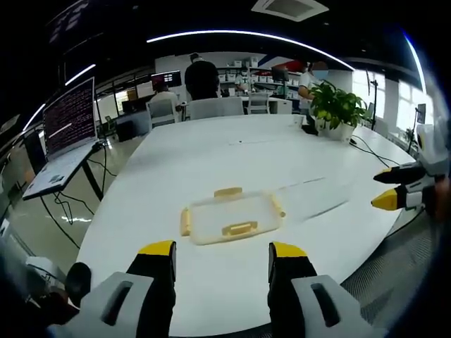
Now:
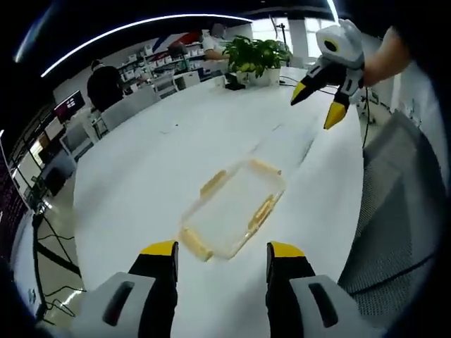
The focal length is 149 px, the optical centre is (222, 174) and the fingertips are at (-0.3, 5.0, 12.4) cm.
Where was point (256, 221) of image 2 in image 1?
[231, 233]
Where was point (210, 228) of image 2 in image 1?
[202, 219]
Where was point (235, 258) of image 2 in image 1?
[202, 247]
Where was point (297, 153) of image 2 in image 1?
[313, 209]
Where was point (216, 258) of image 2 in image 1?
[189, 239]
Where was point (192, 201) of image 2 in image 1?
[205, 196]
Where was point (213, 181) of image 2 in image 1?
[228, 191]
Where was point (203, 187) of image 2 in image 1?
[217, 191]
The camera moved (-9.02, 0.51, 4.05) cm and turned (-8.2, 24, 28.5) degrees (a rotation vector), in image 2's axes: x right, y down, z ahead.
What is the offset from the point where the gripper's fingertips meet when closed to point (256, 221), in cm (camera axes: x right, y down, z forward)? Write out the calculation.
Match in image 1: (231, 233)
Lens distortion: small
Without the rotation = (231, 233) rotated by (8.2, -24, -28.5) degrees = (192, 215)
Parallax in x = 192 - 256 = -64 px
Pixels from centre = 192 - 222 = -30 px
Depth = (focal length * move right - pixels from centre * move ahead) / parallax = (149 * (-9.02) - (-30) * 4.05) / (-64) = (-1343.98 - (-121.5)) / (-64) = -1222.48 / (-64) = 19.1 cm
Right of the camera: about 4.6 cm
Down from the camera: about 6.4 cm
Offset = (right, down, depth) - fingertips = (4.6, 6.4, 19.1) - (-0.3, 5.0, 12.4) = (4.9, 1.4, 6.7) cm
Between the fingers? no
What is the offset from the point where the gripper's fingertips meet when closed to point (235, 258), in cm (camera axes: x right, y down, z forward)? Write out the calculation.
Match in image 1: (202, 247)
Lens distortion: large, but it has little effect on this depth
Without the rotation = (202, 247) rotated by (8.2, -24, -28.5) degrees = (173, 245)
Parallax in x = 173 - 235 = -62 px
Pixels from centre = 173 - 222 = -49 px
Depth = (focal length * move right - pixels from centre * move ahead) / parallax = (149 * (-9.02) - (-49) * 4.05) / (-62) = (-1343.98 - (-198.45)) / (-62) = -1145.53 / (-62) = 18.5 cm
Right of the camera: about 1.7 cm
Down from the camera: about 11.9 cm
Offset = (right, down, depth) - fingertips = (1.7, 11.9, 18.5) - (-0.3, 5.0, 12.4) = (2.0, 6.9, 6.1) cm
Between the fingers? no
